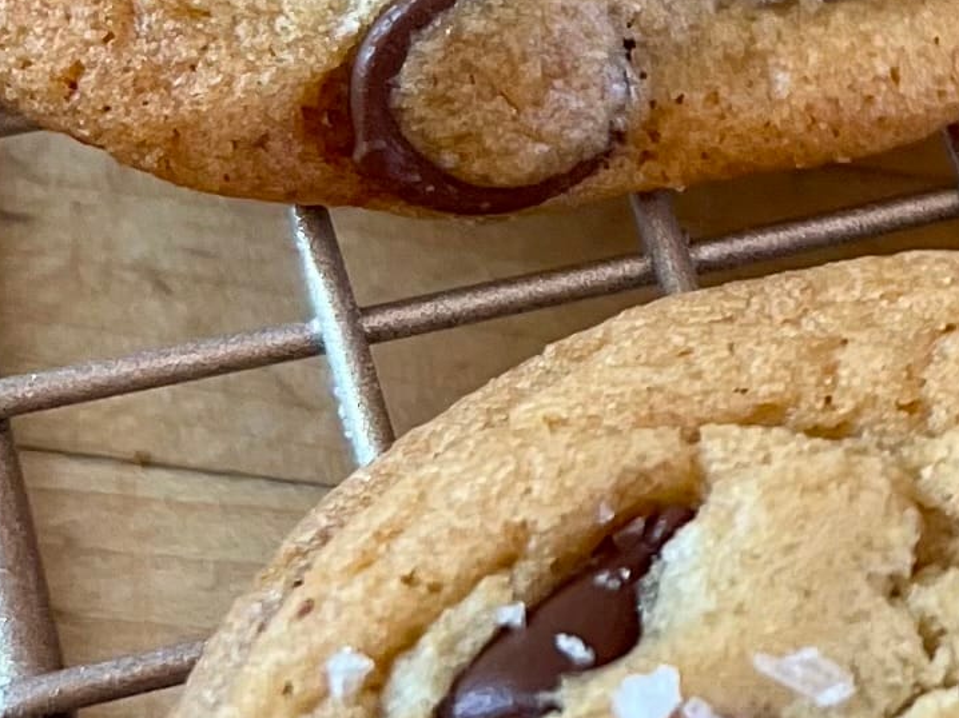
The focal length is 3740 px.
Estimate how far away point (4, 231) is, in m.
0.203
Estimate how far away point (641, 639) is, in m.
0.168
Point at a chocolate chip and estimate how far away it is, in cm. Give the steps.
Pixel: (392, 138)
Endpoints: (386, 7), (472, 218)
Size in pixels = √((472 − 386)² + (218 − 7)²) = 228 px
True size ≈ 1.1 cm
Distance from the camera = focal length × true size ÷ size in pixels = 3740 × 1.1 ÷ 228 = 18.0 cm
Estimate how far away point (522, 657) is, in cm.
16.7
